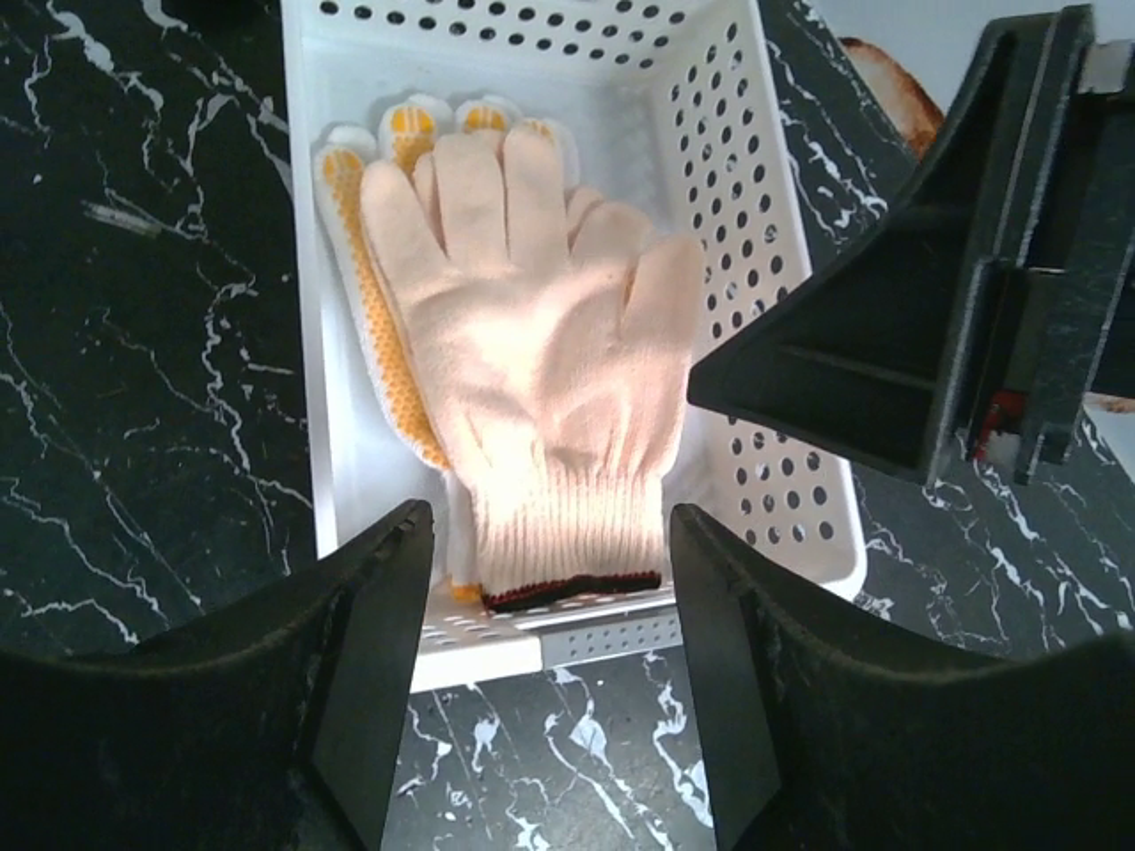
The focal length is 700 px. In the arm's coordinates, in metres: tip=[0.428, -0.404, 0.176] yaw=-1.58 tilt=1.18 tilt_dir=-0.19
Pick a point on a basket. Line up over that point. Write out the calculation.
Basket: pixel (660, 87)
Going straight down, the gripper lands at: (400, 567)
Error right in the picture ≈ 0.121 m
Error up in the picture ≈ 0.262 m
Picture right, in the arm's axes = (cos(yaw), sin(yaw)) = (cos(-1.58), sin(-1.58)) = (-0.009, -1.000)
Picture up, in the arm's axes = (-sin(yaw), cos(yaw)) = (1.000, -0.009)
Move = error right · picture right + error up · picture up = 0.121 · (-0.009, -1.000) + 0.262 · (1.000, -0.009) = (0.261, -0.123) m
Goal = tip + move = (0.428, -0.404) + (0.261, -0.123) = (0.689, -0.527) m
Length of the move = √(0.261² + (-0.123)²) = 0.289 m
Lined up before the move (within 0.02 m)? 0.289 ≥ 0.02, so no
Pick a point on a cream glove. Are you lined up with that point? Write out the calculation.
Cream glove: pixel (550, 350)
Going straight down, the gripper lands at: (400, 567)
Error right in the picture ≈ 0.051 m
Error up in the picture ≈ 0.091 m
Picture right, in the arm's axes = (cos(yaw), sin(yaw)) = (cos(-1.58), sin(-1.58)) = (-0.009, -1.000)
Picture up, in the arm's axes = (-sin(yaw), cos(yaw)) = (1.000, -0.009)
Move = error right · picture right + error up · picture up = 0.051 · (-0.009, -1.000) + 0.091 · (1.000, -0.009) = (0.091, -0.052) m
Goal = tip + move = (0.428, -0.404) + (0.091, -0.052) = (0.519, -0.456) m
Length of the move = √(0.091² + (-0.052)²) = 0.105 m
Lined up (within 0.02 m)? 0.105 ≥ 0.02, so no
